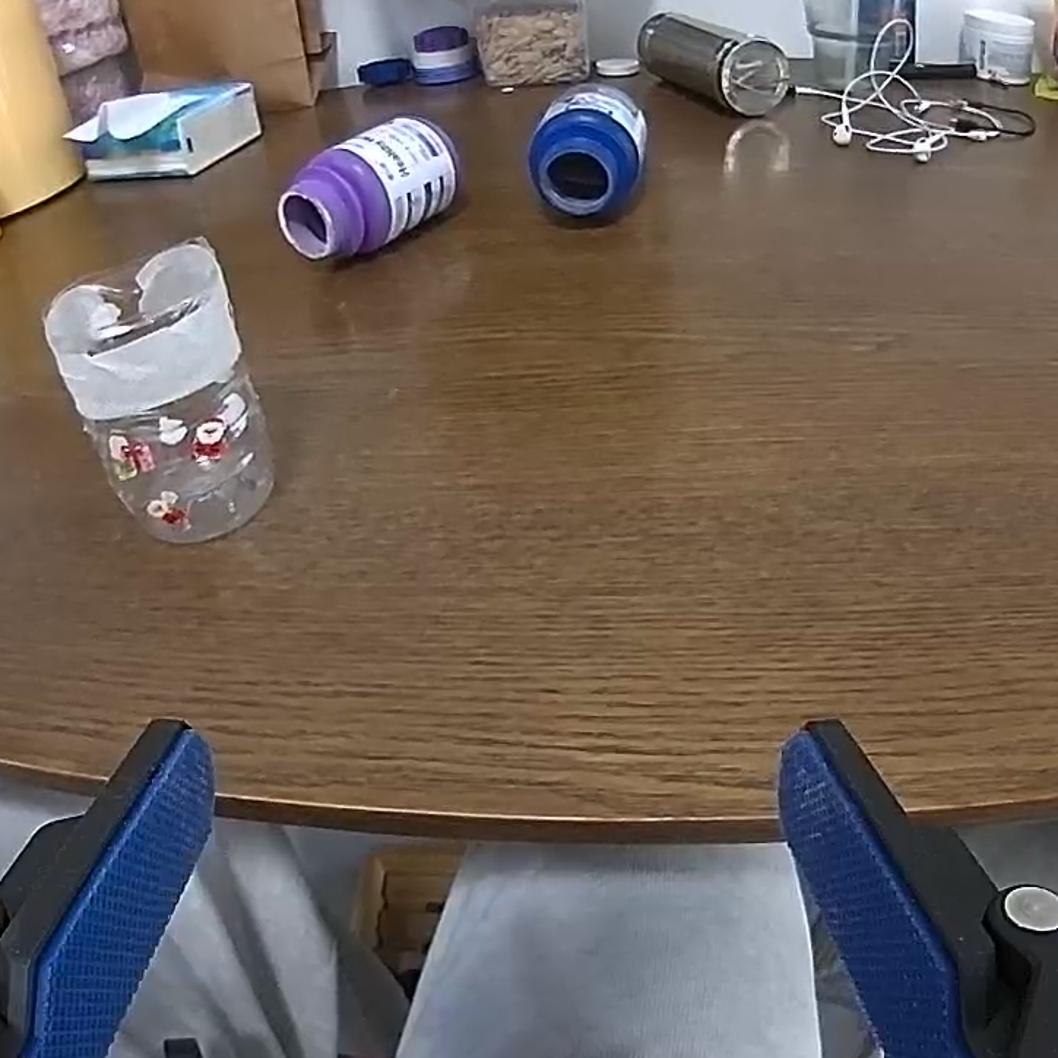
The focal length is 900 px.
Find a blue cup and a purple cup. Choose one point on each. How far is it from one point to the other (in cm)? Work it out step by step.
Blue cup: at (588, 154), depth ≈ 45.8 cm
Purple cup: at (368, 186), depth ≈ 45.4 cm
Difference in the image plane ≈ 11.8 cm
Depth difference = 45.8 - 45.4 = 0.4 cm
Total distance = √(difference in the image plane² + depth difference²) = √(11.8² + 0.4²) = 11.8 cm
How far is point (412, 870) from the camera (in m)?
0.86
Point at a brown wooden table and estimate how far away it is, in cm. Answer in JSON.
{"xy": [731, 519], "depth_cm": 29.0}
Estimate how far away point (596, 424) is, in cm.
34.0
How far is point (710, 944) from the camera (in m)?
0.29
